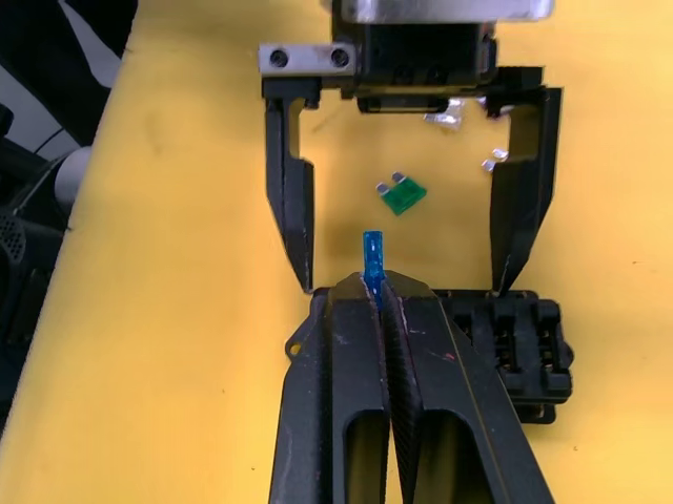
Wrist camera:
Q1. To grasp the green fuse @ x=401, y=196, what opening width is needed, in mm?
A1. 18 millimetres

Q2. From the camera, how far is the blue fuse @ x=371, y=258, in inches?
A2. 4.0 inches

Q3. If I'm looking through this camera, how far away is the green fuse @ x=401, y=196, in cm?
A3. 19.5 centimetres

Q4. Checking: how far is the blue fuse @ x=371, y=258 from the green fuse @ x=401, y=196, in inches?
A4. 3.9 inches

